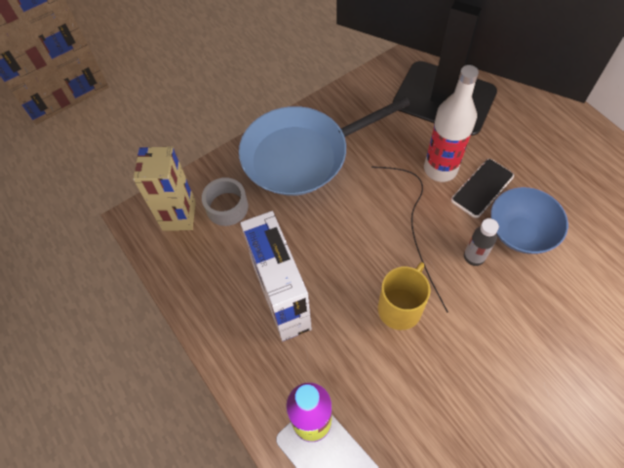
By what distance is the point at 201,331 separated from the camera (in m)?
1.109

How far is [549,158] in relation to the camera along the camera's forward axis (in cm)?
127.3

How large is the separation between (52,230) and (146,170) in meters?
1.232

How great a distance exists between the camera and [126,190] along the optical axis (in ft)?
7.076

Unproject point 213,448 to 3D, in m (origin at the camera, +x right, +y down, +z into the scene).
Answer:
(-0.301, 0.651, 1.711)

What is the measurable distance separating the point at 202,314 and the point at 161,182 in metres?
0.275

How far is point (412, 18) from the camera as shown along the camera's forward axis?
1205mm

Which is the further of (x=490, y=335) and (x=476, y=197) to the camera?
(x=476, y=197)

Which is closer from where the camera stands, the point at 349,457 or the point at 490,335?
the point at 349,457

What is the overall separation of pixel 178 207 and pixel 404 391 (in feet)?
1.853

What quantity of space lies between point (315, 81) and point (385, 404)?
1660 mm

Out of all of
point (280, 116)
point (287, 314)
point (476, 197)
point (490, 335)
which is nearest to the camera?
point (287, 314)

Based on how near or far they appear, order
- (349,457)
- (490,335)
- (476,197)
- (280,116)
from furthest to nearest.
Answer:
1. (280,116)
2. (476,197)
3. (490,335)
4. (349,457)

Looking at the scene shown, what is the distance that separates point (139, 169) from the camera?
3.441ft

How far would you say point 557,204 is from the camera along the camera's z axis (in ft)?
3.807

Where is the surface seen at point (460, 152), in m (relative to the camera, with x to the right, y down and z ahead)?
(0.308, -0.169, 1.166)

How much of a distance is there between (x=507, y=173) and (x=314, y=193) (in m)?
0.431

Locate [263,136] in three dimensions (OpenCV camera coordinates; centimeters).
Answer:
(-11.3, -23.0, 131.8)

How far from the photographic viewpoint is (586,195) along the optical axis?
1225 mm

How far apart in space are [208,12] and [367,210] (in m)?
1.789

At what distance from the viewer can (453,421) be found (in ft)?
3.330

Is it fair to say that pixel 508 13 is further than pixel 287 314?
Yes

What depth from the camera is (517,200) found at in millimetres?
1197
